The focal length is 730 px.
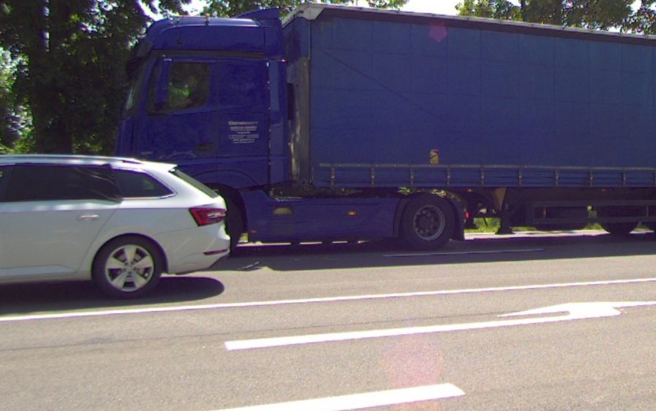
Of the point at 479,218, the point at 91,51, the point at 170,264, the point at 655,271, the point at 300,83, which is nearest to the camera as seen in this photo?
the point at 170,264

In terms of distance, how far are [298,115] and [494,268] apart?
4.21 metres

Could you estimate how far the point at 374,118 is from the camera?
12397mm

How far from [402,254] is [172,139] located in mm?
3921

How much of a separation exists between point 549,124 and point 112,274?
8426 mm

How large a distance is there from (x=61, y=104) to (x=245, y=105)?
6761 millimetres

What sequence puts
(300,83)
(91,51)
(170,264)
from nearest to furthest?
(170,264), (300,83), (91,51)

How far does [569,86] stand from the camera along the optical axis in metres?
13.5

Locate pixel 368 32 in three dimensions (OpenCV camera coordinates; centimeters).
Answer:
(69, -282, 1231)

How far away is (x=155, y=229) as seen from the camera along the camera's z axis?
823 centimetres

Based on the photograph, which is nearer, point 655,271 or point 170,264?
point 170,264

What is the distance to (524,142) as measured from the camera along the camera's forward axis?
13.2 metres

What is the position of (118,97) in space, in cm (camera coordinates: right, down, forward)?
(-469, -239, 1744)

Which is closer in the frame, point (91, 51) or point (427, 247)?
point (427, 247)

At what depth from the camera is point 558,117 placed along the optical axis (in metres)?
13.4

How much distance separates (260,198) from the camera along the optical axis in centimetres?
862

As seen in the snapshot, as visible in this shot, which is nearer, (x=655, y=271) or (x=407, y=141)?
(x=655, y=271)

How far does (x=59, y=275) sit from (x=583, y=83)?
9803 mm

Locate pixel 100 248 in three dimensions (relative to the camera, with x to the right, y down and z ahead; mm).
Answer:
(-2314, 402, 8099)

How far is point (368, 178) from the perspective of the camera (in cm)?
1251

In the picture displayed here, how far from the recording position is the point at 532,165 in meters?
13.3

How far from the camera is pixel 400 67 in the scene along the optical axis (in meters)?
12.5

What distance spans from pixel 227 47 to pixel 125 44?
23.4ft
